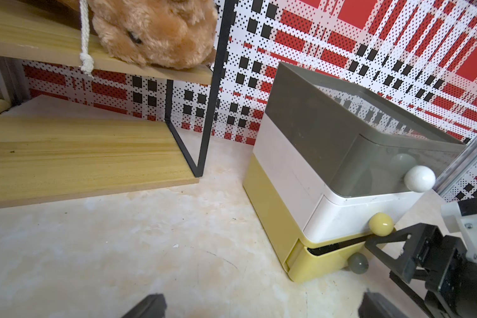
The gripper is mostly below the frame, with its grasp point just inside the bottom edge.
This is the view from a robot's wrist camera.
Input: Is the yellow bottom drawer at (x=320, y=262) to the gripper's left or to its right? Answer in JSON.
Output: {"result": "right"}
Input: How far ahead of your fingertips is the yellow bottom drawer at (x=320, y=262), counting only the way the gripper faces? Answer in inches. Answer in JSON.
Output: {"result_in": 5.9}
